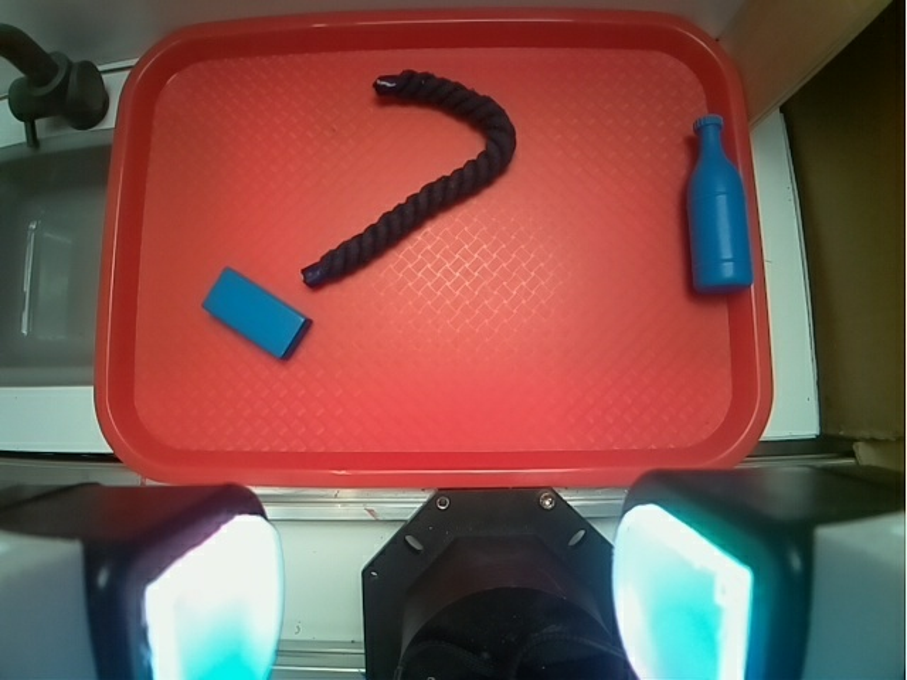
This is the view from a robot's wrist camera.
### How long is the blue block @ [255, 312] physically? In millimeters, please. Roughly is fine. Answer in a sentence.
Tip to tip, the blue block @ [255, 312] measures about 65 millimeters.

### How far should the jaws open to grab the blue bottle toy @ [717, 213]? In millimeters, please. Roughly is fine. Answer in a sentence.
For the blue bottle toy @ [717, 213], the width is 35 millimeters.

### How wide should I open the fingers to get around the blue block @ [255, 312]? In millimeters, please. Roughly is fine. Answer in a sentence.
The breadth of the blue block @ [255, 312] is about 32 millimeters.

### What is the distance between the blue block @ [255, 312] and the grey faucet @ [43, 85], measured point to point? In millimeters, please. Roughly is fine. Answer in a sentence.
The distance separating the blue block @ [255, 312] and the grey faucet @ [43, 85] is roughly 224 millimeters.

